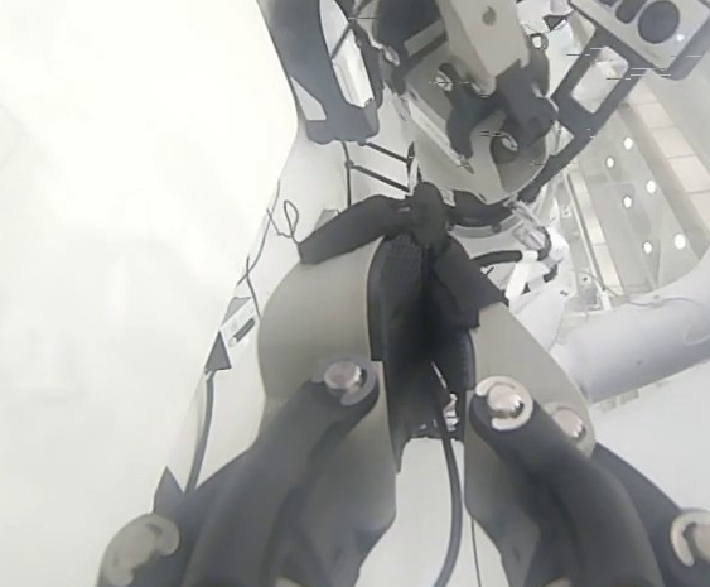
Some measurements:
Q: farther from camera: pixel <581, 583> than pixel <146, 173>?
A: No.
Q: I'm trying to figure out if pixel <145, 333> or pixel <208, 511> is closer to the camera. Which?
A: pixel <208, 511>
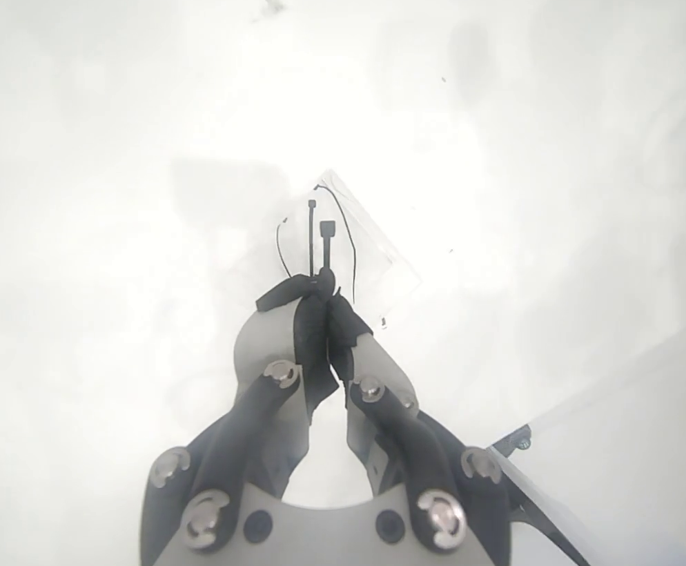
Q: farther from camera: pixel <490, 486> than pixel <115, 344>?
A: No.
Q: I'm trying to figure out if pixel <564, 203> or pixel <67, 81> is closer to the camera. Which?
A: pixel <67, 81>
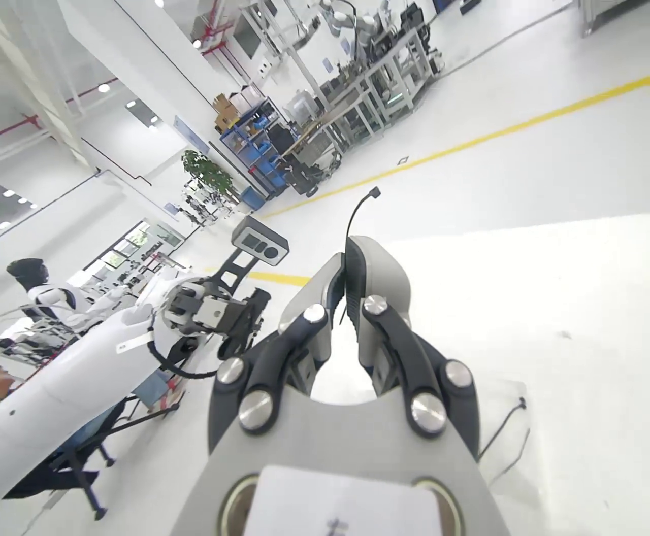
Q: farther from camera: pixel <131, 256> than pixel <565, 137>?
A: Yes.
Q: I'm trying to figure out if pixel <501, 361> or pixel <549, 453> is closer to the camera. Which?
A: pixel <549, 453>
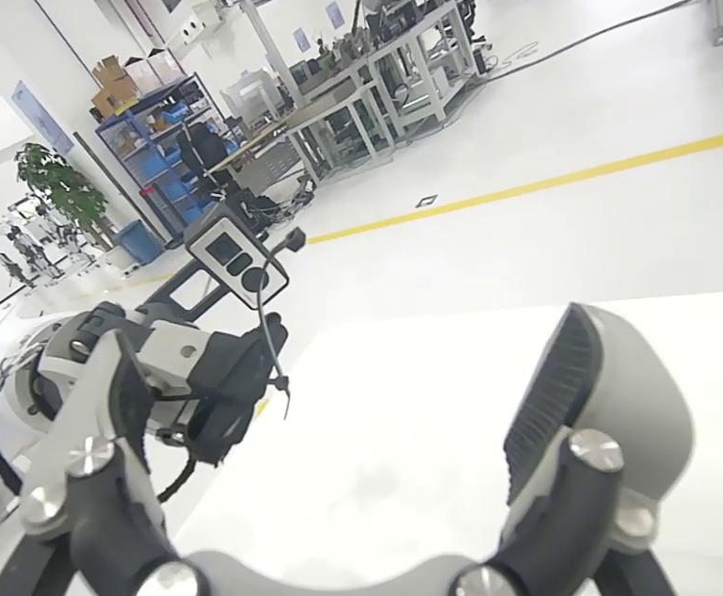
Q: farther from camera: pixel <458, 120> than pixel <113, 212>?
A: No.
Q: I'm trying to figure out if pixel <436, 251> or pixel <377, 235> is closer to the camera. Which?
A: pixel <436, 251>
